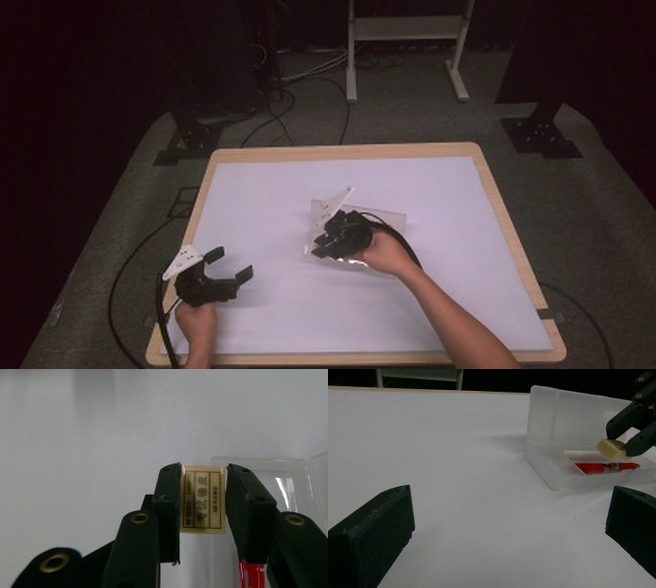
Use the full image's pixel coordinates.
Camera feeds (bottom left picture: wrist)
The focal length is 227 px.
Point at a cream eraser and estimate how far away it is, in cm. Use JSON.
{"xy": [201, 499], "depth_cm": 9.6}
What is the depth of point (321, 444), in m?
0.20
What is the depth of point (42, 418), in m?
0.21
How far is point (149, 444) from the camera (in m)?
0.20
